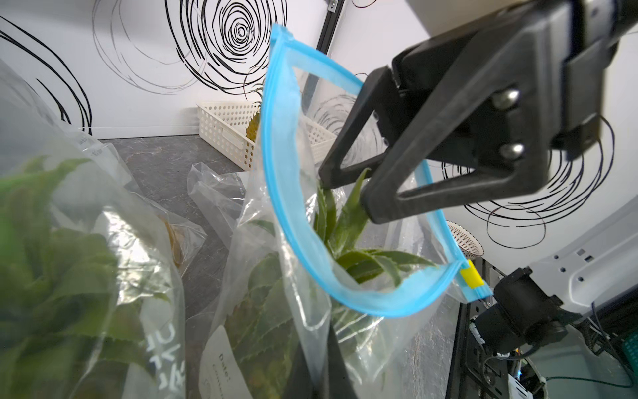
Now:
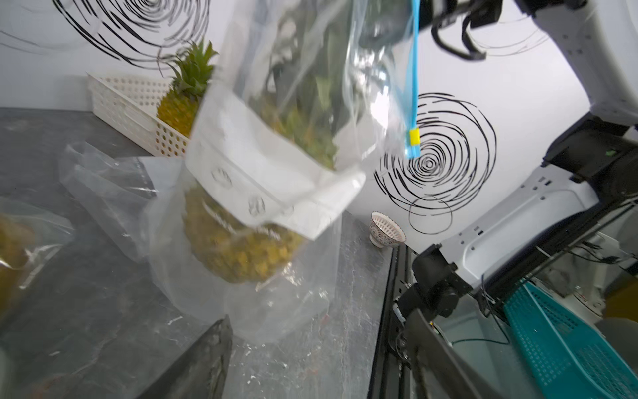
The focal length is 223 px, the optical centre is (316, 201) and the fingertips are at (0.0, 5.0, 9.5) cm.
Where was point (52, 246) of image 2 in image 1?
[195, 248]
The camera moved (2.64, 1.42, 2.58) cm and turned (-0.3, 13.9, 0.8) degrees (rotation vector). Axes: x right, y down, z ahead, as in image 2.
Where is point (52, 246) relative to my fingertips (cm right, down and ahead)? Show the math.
In image 1: (195, 248)
Lens distortion: small
Without the rotation = (195, 248) rotated by (0.3, -13.9, -0.8) degrees = (114, 258)
Shift in x = 114 − 52 = 62 px
Pixels from centre = 114 − 316 = -202 px
Depth = (focal length × move right − pixels from centre × move ahead) / shift = (223 × 2.64 − (-202) × 2.58) / 62 = (588.72 − (-521.16)) / 62 = 1109.88 / 62 = 17.9 cm
Right of the camera ≈ -21.3 cm
Down from the camera ≈ 3.3 cm
From the fingertips = (right, down, depth) − fingertips = (-21.3, 3.3, 17.9) − (0.0, 5.0, 9.5) = (-21.3, -1.7, 8.4) cm
Between the fingers? no
